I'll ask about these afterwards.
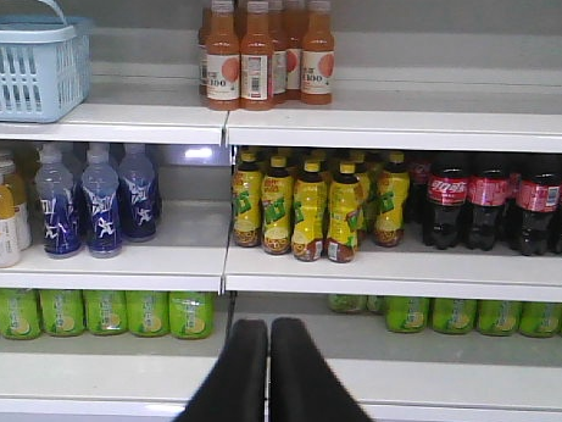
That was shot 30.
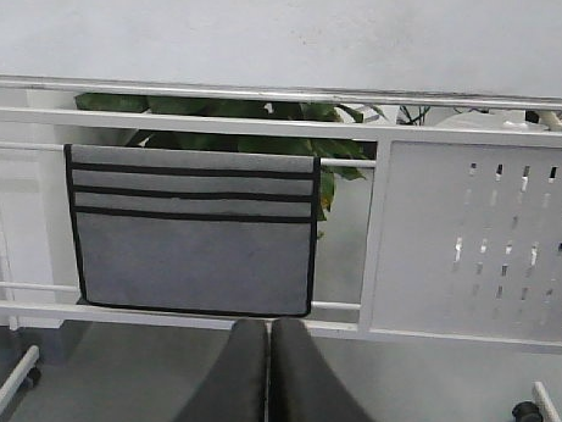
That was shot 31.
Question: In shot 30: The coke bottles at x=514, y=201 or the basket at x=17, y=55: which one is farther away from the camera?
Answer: The coke bottles sits farther back.

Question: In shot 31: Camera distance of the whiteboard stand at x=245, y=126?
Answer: That's 0.918 m.

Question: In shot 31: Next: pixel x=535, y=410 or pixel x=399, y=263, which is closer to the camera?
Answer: Pixel x=399, y=263, it seems.

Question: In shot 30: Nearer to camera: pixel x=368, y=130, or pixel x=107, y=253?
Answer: Closer: pixel x=368, y=130

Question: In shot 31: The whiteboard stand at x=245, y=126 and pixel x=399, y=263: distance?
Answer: That's roughly 0.342 m.

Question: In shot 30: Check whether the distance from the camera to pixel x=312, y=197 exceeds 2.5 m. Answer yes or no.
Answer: no

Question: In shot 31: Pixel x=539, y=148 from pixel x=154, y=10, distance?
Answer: Roughly 0.601 m.

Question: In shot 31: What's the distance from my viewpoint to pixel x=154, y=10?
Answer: Close to 0.870 m.

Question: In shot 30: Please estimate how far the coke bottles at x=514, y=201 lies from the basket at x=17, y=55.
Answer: Close to 0.999 m.

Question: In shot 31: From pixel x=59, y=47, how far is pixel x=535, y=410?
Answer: About 1.261 m.

